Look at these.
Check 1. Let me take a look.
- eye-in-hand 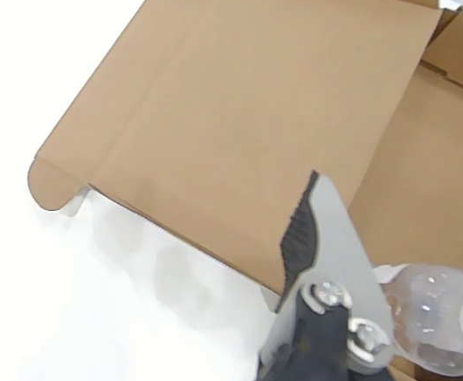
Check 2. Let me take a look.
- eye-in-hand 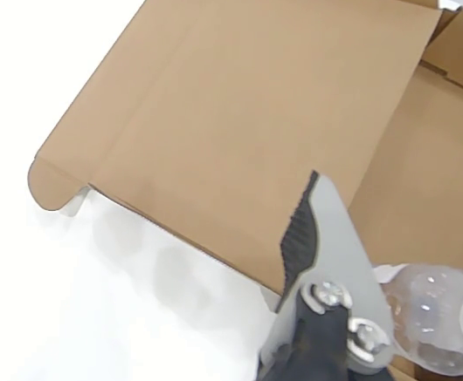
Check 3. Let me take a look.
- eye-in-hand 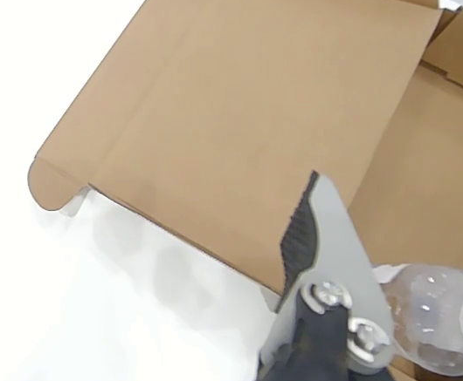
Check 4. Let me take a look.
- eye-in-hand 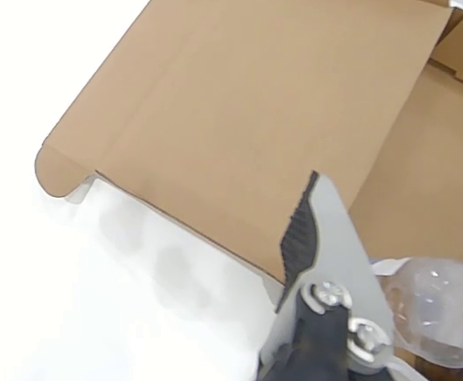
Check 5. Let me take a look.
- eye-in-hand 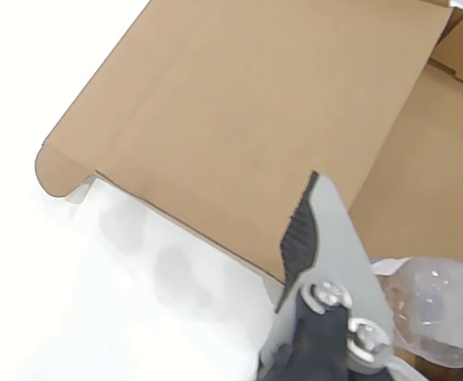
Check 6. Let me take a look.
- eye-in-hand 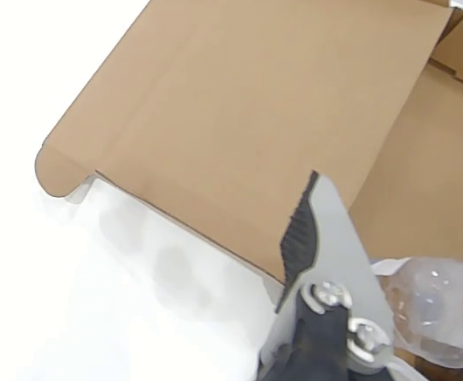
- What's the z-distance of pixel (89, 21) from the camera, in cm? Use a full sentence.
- The picture puts pixel (89, 21) at a depth of 43.4 centimeters.
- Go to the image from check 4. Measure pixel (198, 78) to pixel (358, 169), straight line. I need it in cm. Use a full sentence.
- distance from pixel (198, 78) to pixel (358, 169) is roughly 16.6 centimeters
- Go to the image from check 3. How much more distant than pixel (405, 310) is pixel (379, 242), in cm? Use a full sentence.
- Depth-wise, pixel (379, 242) exceeds pixel (405, 310) by 14.9 centimeters.
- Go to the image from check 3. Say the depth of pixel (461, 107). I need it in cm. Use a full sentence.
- The distance from the camera to pixel (461, 107) is 48.6 centimeters.
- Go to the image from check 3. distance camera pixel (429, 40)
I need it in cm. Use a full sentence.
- Seen from the camera, pixel (429, 40) lies at a depth of 46.3 centimeters.
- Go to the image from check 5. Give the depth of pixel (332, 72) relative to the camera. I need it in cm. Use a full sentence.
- By my estimate, pixel (332, 72) is 41.4 centimeters from the camera.
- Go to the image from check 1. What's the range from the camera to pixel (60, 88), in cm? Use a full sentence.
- By my estimate, pixel (60, 88) is 41.4 centimeters from the camera.
